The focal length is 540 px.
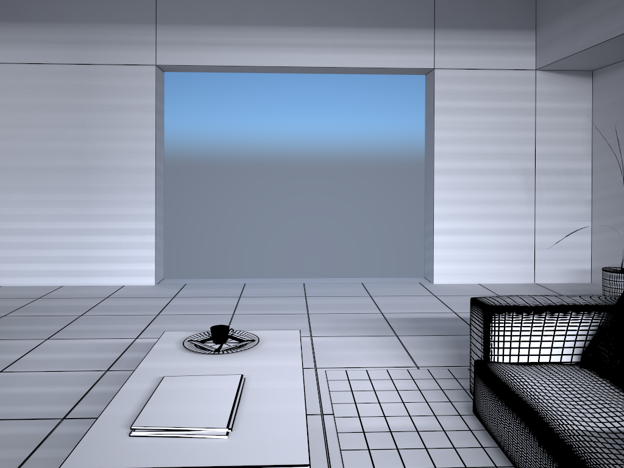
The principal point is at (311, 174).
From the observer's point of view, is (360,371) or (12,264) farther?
(12,264)

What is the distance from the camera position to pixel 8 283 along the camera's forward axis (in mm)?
5357

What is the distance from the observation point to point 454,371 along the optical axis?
3.11 meters

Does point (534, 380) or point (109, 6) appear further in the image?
point (109, 6)

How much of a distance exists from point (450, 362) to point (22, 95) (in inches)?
185

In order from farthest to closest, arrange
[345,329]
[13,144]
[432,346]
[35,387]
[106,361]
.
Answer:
[13,144] > [345,329] > [432,346] > [106,361] > [35,387]

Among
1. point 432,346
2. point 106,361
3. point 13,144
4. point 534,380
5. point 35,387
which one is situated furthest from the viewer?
point 13,144

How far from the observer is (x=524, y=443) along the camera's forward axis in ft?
6.14

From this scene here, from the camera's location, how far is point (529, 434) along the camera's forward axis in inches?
72.4

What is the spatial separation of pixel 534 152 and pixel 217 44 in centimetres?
345

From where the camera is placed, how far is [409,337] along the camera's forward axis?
12.3 ft

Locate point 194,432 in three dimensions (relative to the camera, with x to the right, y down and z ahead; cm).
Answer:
(-34, 75, 155)

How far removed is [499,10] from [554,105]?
3.76ft

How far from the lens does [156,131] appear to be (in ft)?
17.8

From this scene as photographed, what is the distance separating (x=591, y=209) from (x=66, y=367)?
5067mm

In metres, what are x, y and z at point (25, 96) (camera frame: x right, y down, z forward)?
(-2.85, -0.77, 5.36)

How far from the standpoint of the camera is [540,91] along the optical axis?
559 centimetres

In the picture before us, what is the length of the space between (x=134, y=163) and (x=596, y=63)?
15.3 ft

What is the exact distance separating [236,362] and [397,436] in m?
0.80

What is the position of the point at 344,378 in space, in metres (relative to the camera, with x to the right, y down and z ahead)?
(0.18, 1.14, 2.99)

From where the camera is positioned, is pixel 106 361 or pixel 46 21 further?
pixel 46 21

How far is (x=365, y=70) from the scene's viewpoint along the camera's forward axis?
18.6 feet

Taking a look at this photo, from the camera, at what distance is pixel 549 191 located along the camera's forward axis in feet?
18.4
